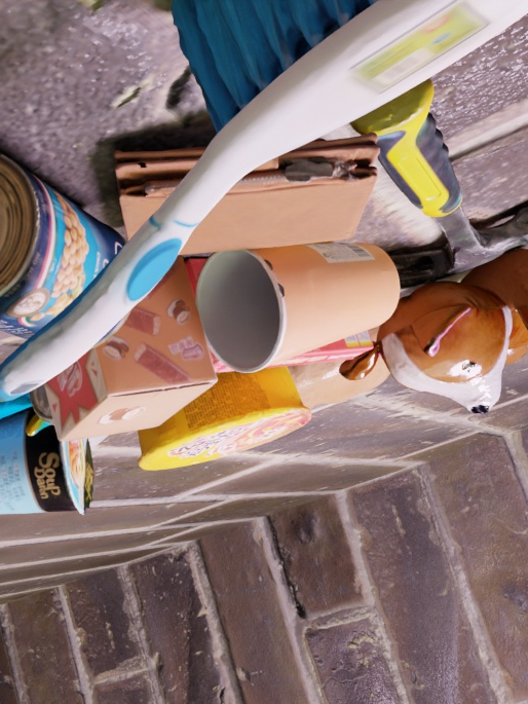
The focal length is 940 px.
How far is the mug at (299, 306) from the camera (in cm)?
60.7
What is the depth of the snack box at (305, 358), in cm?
67.3
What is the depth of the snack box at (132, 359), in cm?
60.9
